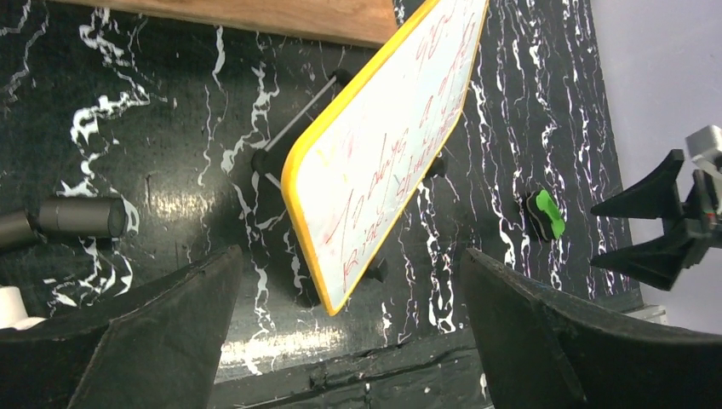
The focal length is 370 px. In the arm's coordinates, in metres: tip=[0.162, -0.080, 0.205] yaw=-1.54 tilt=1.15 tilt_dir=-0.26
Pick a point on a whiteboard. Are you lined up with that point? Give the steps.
Whiteboard: pixel (362, 155)
Where the gripper would land if it went straight down: (228, 265)
Gap right in the image ≈ 0.042 m
Gap up in the image ≈ 0.064 m
Image right, in the arm's axes = (cos(yaw), sin(yaw)) = (cos(-1.54), sin(-1.54)) = (0.031, -1.000)
Image up, in the arm's axes = (-sin(yaw), cos(yaw)) = (1.000, 0.031)
Move = gap right · image right + gap up · image up = 0.042 · (0.031, -1.000) + 0.064 · (1.000, 0.031) = (0.065, -0.040) m
Goal = tip + move = (0.162, -0.080) + (0.065, -0.040) = (0.227, -0.120) m
Distance to move = √(0.065² + (-0.040)²) = 0.076 m
Lined up (within 0.02 m)? 0.076 ≥ 0.02, so no
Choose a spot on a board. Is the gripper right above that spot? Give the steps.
Board: pixel (346, 21)
Where the gripper would land if it went straight down: (228, 265)
Gap right in the image ≈ 0.105 m
Gap up in the image ≈ 0.267 m
Image right, in the arm's axes = (cos(yaw), sin(yaw)) = (cos(-1.54), sin(-1.54)) = (0.031, -1.000)
Image up, in the arm's axes = (-sin(yaw), cos(yaw)) = (1.000, 0.031)
Move = gap right · image right + gap up · image up = 0.105 · (0.031, -1.000) + 0.267 · (1.000, 0.031) = (0.270, -0.097) m
Goal = tip + move = (0.162, -0.080) + (0.270, -0.097) = (0.432, -0.177) m
Distance to move = √(0.270² + (-0.097)²) = 0.287 m
Lined up (within 0.02 m)? 0.287 ≥ 0.02, so no
